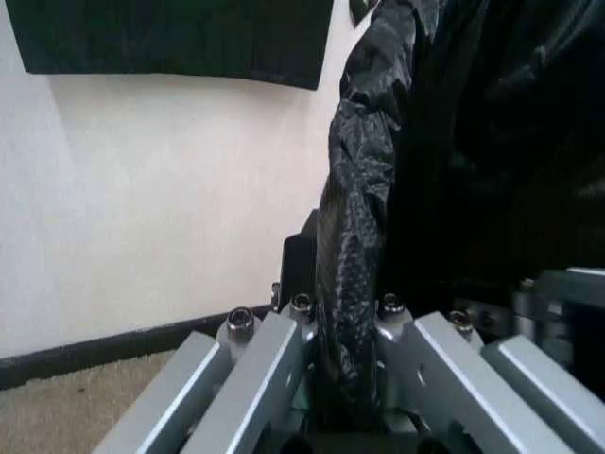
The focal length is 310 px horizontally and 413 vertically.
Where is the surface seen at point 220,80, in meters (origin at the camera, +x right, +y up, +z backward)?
(-0.100, 0.142, -0.386)

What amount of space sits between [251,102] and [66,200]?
25.6cm

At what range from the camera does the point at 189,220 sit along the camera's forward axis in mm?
474

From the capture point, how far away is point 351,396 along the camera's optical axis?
0.09 meters

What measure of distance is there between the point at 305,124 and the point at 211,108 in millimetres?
140

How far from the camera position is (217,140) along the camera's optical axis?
1.395ft

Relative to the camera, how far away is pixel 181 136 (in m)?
0.40

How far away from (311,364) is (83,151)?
15.64 inches

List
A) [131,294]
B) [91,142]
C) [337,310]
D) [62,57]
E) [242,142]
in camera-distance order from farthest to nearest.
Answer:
[131,294], [242,142], [91,142], [62,57], [337,310]

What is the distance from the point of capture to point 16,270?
0.41 m

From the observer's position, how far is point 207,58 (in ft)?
1.15

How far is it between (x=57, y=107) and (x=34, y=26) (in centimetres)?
8.1

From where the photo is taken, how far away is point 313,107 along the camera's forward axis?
453mm

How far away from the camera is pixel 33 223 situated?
1.282 ft

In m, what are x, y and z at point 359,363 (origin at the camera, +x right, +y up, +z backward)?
(0.017, -0.028, -0.086)

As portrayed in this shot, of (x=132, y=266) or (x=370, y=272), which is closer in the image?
(x=370, y=272)

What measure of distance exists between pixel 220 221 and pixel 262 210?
0.227 ft

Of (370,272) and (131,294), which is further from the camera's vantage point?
(131,294)

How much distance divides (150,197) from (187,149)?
0.249ft

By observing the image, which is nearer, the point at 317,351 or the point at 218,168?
the point at 317,351

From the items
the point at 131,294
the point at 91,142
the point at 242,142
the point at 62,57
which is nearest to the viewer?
the point at 62,57

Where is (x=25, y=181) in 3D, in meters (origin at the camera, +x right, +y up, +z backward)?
(-0.327, 0.044, -0.362)

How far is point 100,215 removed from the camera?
418 millimetres
